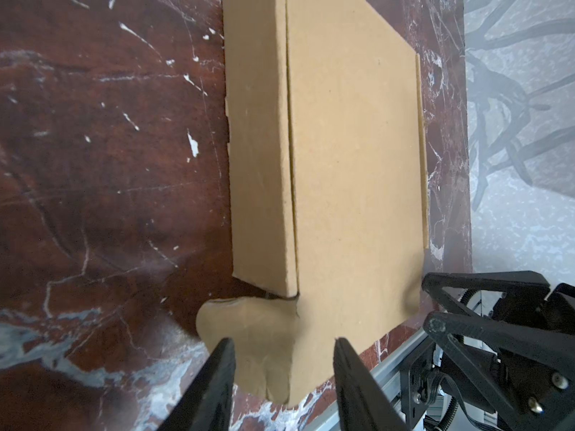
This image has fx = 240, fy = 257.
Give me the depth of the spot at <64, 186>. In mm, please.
I'd say 93 mm.

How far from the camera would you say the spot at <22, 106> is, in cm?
Around 8.6 cm.

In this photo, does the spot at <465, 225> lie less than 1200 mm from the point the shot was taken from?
Yes.

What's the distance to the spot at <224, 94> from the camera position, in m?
Around 0.139 m.

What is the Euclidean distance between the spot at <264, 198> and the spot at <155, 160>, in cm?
That's roughly 5.5 cm.

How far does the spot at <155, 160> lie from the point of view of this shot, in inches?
I'd say 4.5 in.

